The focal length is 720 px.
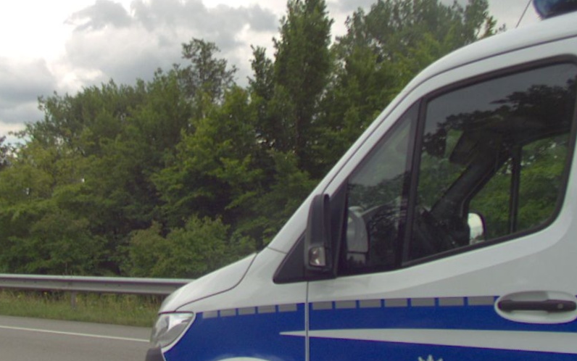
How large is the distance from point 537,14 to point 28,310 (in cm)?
1433

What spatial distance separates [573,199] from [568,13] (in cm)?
65

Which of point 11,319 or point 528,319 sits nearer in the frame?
point 528,319

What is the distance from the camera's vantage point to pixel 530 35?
2.87 m

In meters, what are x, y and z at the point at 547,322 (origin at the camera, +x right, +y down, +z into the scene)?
(0.86, 0.48, 2.66)

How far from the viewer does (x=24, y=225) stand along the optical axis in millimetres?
21493

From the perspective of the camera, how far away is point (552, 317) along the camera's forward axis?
2.66 metres

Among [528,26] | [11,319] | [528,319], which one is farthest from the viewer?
[11,319]

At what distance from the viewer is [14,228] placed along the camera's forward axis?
20.7 m

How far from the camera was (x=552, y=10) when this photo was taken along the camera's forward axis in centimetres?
311

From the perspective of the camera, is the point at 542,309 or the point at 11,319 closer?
the point at 542,309

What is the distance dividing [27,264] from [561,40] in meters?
19.8

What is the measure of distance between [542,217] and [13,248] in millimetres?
19018

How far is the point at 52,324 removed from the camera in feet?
41.0

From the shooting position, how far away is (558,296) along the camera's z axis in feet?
8.70

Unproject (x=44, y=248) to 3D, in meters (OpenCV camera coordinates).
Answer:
(-7.01, 1.88, 19.87)

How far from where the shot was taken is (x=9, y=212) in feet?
65.0

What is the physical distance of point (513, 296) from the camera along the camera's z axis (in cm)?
268

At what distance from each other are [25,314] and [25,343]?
3741 mm

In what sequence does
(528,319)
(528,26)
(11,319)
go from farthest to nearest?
(11,319), (528,26), (528,319)

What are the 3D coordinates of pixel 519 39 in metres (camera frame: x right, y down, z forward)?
(0.80, -0.49, 2.87)

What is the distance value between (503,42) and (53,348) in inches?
323
